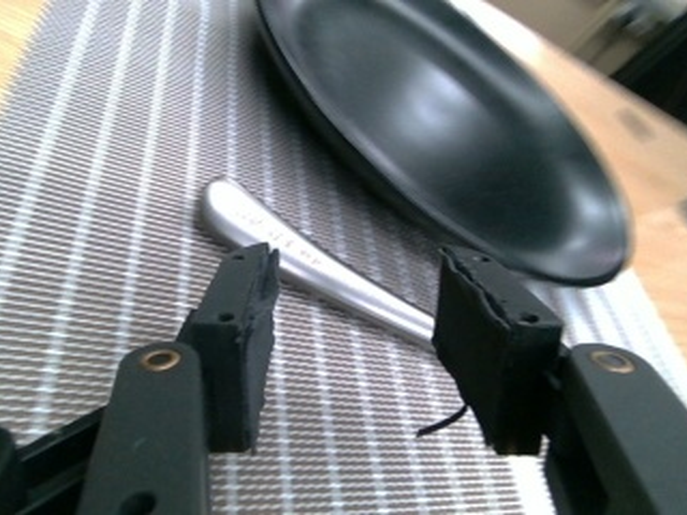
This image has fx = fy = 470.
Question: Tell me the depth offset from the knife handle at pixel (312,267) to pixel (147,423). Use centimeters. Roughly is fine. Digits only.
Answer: -8

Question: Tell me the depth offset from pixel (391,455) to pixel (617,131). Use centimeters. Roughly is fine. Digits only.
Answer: 34

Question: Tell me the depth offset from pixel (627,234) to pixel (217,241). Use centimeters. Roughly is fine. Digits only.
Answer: -10

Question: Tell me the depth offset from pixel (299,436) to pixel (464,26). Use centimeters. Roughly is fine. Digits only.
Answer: 18

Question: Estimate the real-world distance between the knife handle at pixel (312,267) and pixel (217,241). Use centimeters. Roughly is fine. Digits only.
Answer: 3

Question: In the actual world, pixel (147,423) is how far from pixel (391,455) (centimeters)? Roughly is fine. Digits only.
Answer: 8

